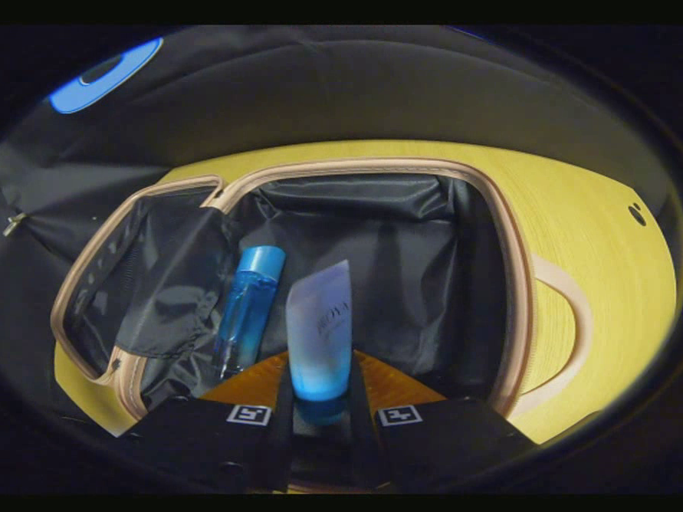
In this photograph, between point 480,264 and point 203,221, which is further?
point 203,221

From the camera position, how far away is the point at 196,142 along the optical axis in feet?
1.116

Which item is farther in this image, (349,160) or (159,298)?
(349,160)

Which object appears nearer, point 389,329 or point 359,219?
point 389,329

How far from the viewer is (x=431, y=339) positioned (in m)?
0.146

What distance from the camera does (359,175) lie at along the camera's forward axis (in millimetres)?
197

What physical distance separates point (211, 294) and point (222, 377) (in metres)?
0.078

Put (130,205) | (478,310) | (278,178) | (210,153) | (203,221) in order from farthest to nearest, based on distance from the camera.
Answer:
(210,153), (130,205), (278,178), (203,221), (478,310)

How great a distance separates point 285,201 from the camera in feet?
0.725

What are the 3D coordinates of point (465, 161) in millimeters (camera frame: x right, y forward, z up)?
(163, 266, 139)

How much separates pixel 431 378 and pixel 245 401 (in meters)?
0.111

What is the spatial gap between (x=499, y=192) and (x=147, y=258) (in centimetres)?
31.6

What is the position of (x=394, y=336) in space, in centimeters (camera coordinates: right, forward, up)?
(3.6, 15.3, -6.1)

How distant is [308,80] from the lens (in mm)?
230

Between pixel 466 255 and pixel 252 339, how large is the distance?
16.7 cm

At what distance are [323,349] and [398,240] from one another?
0.126 m

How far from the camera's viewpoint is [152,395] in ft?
0.378

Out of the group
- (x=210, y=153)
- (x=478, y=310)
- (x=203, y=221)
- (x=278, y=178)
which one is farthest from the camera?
(x=210, y=153)

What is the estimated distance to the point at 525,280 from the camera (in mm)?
102

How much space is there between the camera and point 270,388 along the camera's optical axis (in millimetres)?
90

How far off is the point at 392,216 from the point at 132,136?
496 mm

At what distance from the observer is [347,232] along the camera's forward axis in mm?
210

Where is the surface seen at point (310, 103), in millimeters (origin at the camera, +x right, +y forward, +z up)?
(-35, 272, 238)
